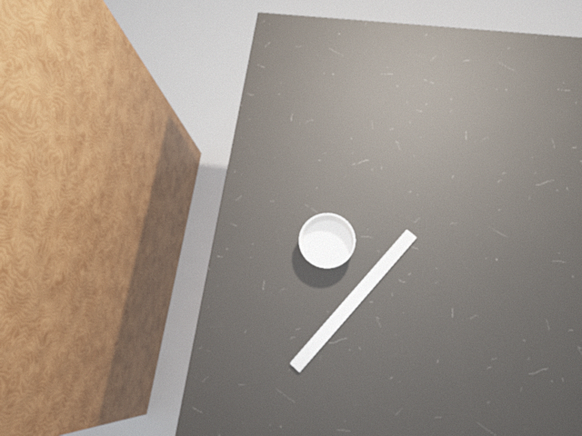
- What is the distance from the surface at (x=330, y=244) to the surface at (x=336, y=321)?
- 12 centimetres
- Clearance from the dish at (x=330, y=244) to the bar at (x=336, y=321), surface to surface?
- 4 centimetres
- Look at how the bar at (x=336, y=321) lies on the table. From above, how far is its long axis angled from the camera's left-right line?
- 48 degrees
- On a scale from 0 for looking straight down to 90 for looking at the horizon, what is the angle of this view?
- 16 degrees
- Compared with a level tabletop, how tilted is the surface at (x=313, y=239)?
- 0 degrees
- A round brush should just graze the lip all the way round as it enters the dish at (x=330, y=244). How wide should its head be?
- 8 centimetres
